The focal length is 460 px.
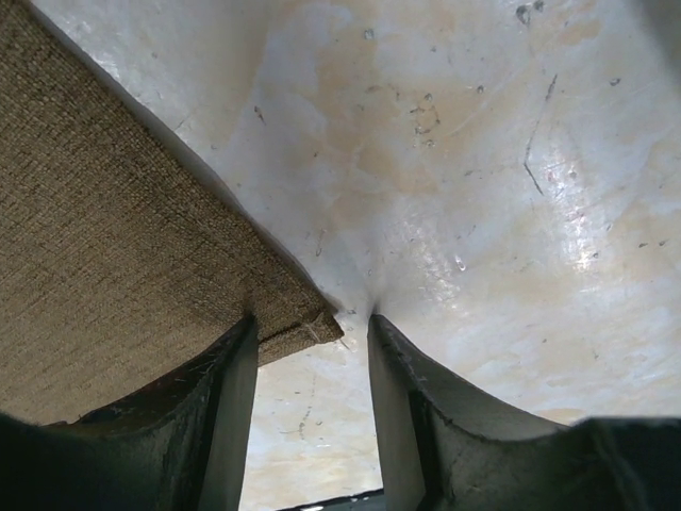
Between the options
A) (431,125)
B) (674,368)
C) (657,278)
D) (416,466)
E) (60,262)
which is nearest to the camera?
(416,466)

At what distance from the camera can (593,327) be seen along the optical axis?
16.1cm

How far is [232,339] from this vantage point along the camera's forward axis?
0.375ft

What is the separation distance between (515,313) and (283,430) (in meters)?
0.11

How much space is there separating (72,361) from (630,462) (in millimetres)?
171

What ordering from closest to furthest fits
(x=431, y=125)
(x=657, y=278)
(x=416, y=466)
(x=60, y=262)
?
(x=416, y=466) < (x=431, y=125) < (x=60, y=262) < (x=657, y=278)

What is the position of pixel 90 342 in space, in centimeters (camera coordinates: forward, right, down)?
(15.0, -8.3, 2.9)

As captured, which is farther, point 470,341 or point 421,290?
point 470,341

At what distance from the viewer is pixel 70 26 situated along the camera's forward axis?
0.08m

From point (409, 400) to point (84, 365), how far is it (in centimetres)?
13.0

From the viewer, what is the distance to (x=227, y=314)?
0.14 meters

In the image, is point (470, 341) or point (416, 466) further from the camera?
point (470, 341)

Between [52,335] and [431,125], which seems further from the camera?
[52,335]

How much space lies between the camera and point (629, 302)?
5.99 inches

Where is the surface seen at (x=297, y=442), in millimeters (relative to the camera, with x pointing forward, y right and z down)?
(213, -20, 87)

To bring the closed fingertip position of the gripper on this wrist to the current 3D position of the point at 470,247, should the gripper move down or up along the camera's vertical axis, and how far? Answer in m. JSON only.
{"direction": "up", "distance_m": 0.024}

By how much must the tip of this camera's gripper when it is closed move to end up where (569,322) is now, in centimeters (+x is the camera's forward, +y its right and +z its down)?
(0.9, 8.7, 0.1)

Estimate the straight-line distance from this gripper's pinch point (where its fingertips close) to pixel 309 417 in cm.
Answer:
6.8

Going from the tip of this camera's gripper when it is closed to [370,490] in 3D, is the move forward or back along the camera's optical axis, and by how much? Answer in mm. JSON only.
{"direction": "forward", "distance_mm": 115}

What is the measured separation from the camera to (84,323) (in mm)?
142

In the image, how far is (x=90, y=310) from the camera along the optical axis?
0.14 meters

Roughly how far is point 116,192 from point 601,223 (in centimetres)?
12.6

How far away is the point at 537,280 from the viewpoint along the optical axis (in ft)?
0.47

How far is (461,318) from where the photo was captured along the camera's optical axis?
0.501 feet

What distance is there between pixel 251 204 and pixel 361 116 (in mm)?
35

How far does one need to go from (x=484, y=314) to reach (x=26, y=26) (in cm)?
14.1

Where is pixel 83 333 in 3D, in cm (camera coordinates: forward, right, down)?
(14.6, -8.4, 2.6)
